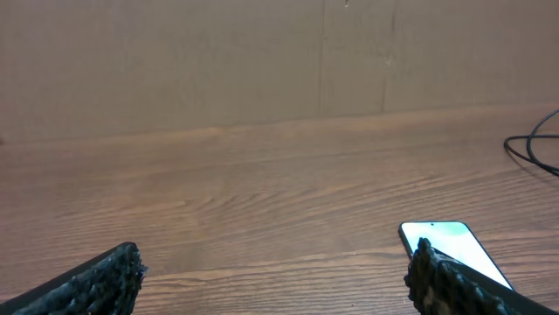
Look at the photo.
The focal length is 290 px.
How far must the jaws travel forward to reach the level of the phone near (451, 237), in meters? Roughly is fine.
About 0.17 m along the axis.
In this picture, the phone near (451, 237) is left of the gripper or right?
right
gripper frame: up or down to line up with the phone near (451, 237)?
Go down.
